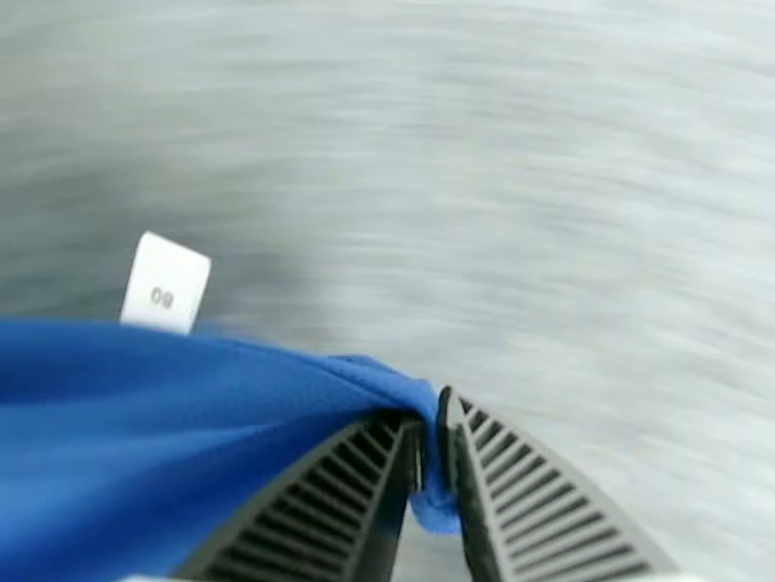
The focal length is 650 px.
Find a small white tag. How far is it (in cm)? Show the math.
Location: (164, 284)
Edge pixels: (130, 275), (203, 293)
Size in pixels = √((203 − 130)² + (293 − 275)²) = 75 px
Real size ≈ 1.6 cm
Distance = focal length × real size ÷ size in pixels = 650 × 1.6 ÷ 75 = 13.9 cm
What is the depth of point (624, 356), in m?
0.161
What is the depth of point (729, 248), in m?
0.164
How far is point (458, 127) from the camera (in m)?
0.152
